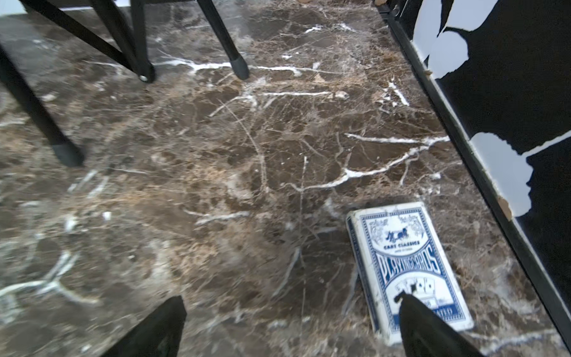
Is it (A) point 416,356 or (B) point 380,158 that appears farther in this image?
(B) point 380,158

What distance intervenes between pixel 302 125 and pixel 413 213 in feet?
0.467

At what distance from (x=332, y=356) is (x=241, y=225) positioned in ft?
0.398

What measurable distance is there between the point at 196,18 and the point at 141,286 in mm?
346

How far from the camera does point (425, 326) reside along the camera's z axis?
7.0 cm

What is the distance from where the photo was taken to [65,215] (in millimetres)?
197

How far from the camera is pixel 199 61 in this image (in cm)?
28.9

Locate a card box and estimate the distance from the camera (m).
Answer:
(409, 269), 0.166 m

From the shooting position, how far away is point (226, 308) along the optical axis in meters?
0.169

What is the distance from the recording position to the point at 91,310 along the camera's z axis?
0.544 ft

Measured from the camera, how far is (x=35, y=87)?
0.261 m

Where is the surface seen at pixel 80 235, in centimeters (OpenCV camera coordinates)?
(-18.2, 4.8, 18.9)

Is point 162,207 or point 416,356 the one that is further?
point 162,207

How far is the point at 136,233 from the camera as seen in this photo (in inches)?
7.55

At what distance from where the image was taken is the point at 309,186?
0.714 ft

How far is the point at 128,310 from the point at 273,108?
0.228 m

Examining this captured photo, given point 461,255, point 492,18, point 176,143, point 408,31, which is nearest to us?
point 461,255

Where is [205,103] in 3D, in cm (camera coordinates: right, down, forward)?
(-9.7, -8.3, 25.9)
